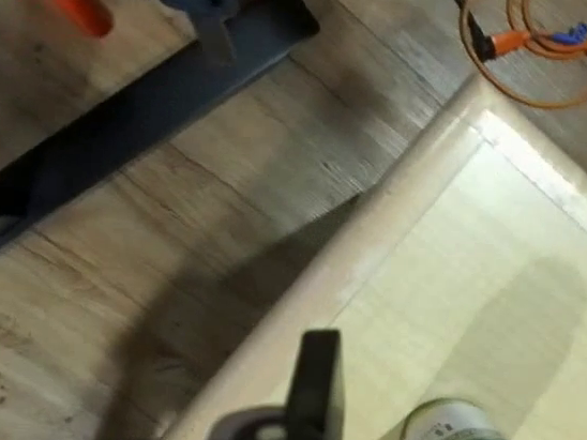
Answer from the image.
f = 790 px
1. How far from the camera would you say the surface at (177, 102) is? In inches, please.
Its depth is about 42.3 inches.
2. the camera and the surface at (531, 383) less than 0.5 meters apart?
Yes
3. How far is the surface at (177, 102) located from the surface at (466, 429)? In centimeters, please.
82.1 centimeters or so.
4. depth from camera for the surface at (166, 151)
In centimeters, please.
Approximately 115.2 centimeters.
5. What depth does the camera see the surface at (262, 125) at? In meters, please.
It's roughly 1.152 meters from the lens.
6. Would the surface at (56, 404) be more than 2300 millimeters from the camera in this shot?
No
